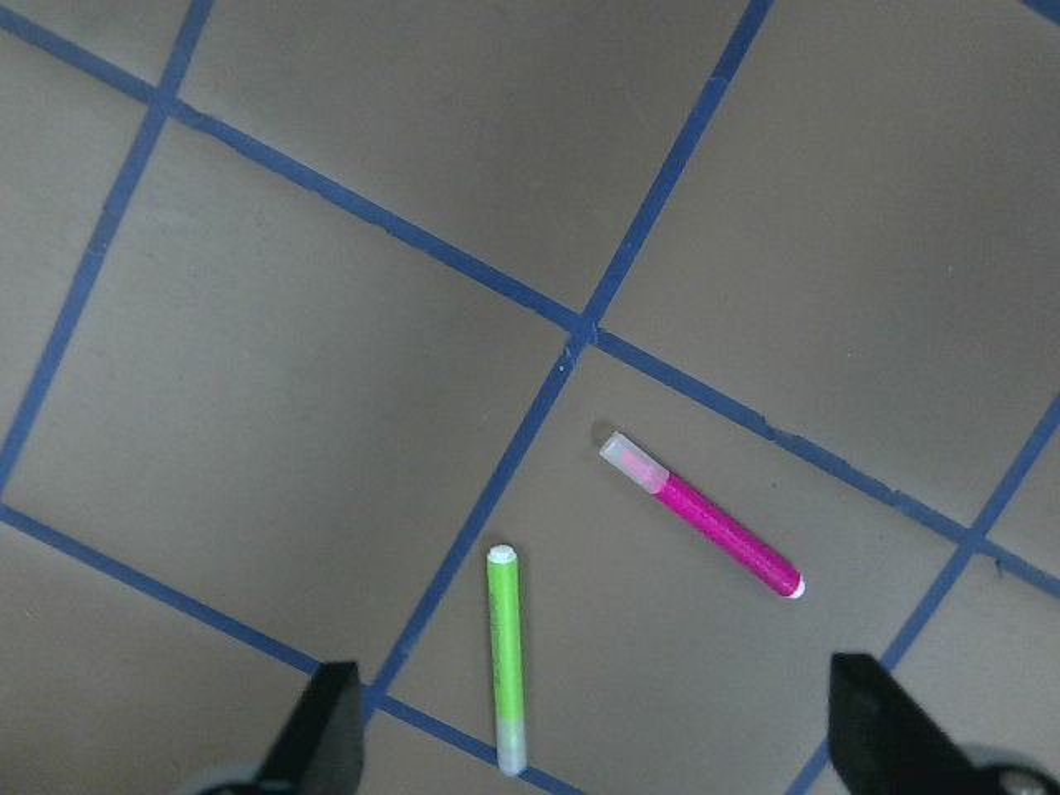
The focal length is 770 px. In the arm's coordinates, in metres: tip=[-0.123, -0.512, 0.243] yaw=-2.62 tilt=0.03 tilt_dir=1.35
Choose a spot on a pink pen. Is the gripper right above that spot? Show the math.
Pink pen: at (620, 451)
Where the gripper would land: (565, 445)
Offset right in the picture ≈ 0.028 m
Offset up in the picture ≈ -0.002 m
Picture right, in the arm's axes = (cos(yaw), sin(yaw)) = (cos(-2.62), sin(-2.62)) = (-0.867, -0.498)
Picture up, in the arm's axes = (-sin(yaw), cos(yaw)) = (0.498, -0.867)
Move = offset right × picture right + offset up × picture up = 0.028 × (-0.867, -0.498) + (-0.002) × (0.498, -0.867) = (-0.025, -0.012) m
Goal = tip + move = (-0.123, -0.512) + (-0.025, -0.012) = (-0.148, -0.524) m
Length of the move = √((-0.025)² + (-0.012)²) = 0.028 m
Lined up (within 0.02 m)? 0.028 ≥ 0.02, so no
